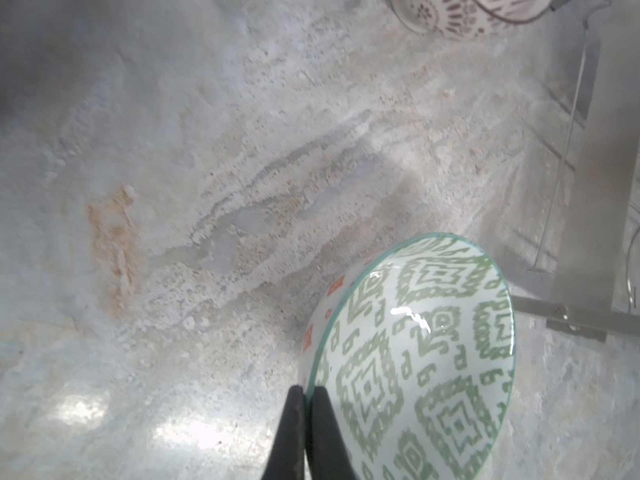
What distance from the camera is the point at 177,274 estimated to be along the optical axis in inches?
5.25

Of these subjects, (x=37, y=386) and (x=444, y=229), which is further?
(x=444, y=229)

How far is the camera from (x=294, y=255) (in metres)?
0.157

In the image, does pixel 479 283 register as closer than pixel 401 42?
Yes

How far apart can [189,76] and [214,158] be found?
0.039m

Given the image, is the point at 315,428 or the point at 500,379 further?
the point at 500,379

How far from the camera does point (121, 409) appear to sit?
12.3 centimetres

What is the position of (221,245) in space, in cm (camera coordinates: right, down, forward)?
(-5.2, 0.3, 14.1)

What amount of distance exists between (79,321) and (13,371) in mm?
29

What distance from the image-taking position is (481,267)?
0.133 m

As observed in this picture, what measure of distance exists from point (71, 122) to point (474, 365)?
0.226 meters

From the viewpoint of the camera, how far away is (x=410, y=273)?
147mm

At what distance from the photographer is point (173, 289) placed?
0.435ft

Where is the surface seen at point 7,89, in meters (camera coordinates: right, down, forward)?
(-0.130, -0.059, 0.109)

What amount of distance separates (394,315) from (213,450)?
4.72 inches

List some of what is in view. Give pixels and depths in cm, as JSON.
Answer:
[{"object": "green-patterned bowl", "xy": [413, 361], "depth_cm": 15.5}, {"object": "dish rack", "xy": [583, 166], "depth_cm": 19.2}, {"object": "tabletop", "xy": [143, 249], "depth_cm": 12.7}]

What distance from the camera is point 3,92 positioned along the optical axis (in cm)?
10.8

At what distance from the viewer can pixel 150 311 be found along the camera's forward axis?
12.8 cm
